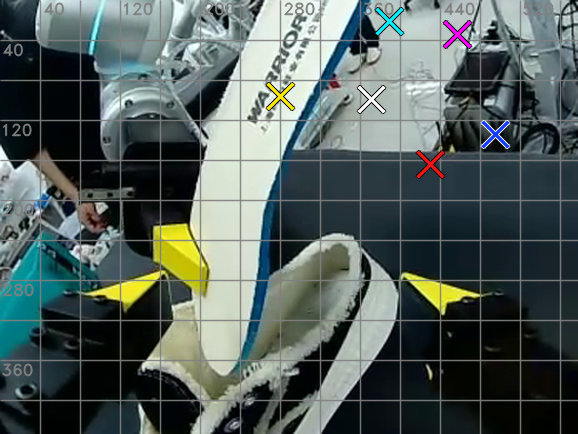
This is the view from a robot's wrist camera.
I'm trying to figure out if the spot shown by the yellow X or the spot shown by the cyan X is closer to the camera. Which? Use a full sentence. In the depth comparison of the spot shown by the yellow X and the spot shown by the cyan X, the closer one is the spot shown by the yellow X.
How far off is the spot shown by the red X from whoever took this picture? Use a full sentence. In camera coordinates, the spot shown by the red X has a depth of 27 cm.
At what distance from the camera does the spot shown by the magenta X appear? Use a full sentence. The photo places the spot shown by the magenta X at a depth of 176 cm.
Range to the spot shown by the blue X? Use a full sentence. The depth of the spot shown by the blue X is 90 cm.
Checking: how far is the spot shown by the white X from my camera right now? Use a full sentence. The spot shown by the white X has a depth from the camera of 190 cm.
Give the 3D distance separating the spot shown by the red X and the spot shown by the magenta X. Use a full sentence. Going straight from the spot shown by the red X to the spot shown by the magenta X covers 216 cm.
